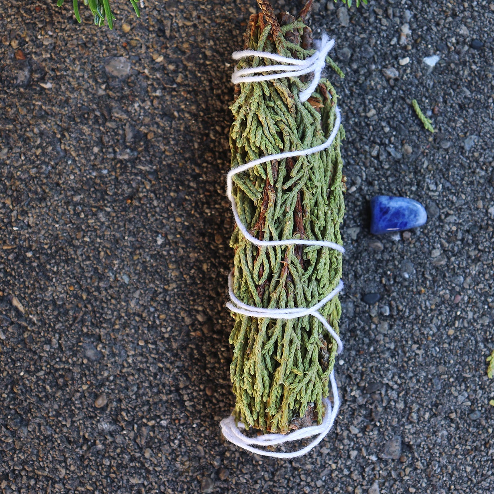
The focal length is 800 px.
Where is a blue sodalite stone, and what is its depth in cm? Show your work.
Location: (395, 214)
Opposite edges: (371, 214), (426, 214)
Span in pixels = 426 - 371 = 55 px
True span ≈ 1.7 cm
Depth = focal length * true span / span in pixels = 800 * 1.7 / 55 = 24.7 cm
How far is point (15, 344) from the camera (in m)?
0.252
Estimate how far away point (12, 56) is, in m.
0.252
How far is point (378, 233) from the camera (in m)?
0.254
